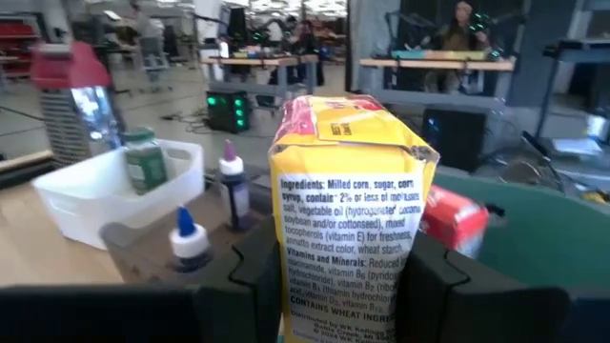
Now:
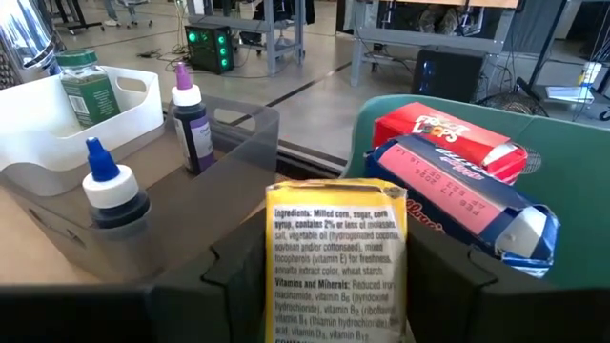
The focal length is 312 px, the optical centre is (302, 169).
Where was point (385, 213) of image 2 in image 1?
moved
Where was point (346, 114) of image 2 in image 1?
hidden
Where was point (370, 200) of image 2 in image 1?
moved
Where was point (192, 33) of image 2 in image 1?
[211, 98]
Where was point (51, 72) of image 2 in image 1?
[112, 145]
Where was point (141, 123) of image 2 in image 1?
[188, 187]
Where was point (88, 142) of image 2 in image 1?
[180, 208]
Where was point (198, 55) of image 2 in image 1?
[216, 117]
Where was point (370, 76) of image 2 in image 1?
hidden
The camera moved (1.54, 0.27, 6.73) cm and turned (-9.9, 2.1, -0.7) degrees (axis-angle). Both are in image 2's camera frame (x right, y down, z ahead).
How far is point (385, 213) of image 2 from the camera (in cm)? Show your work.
In image 1: it moved, so can't triangulate
Depth ≈ 8.4 cm
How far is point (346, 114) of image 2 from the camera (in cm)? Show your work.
In image 1: hidden, so can't triangulate
Depth ≈ 256.9 cm
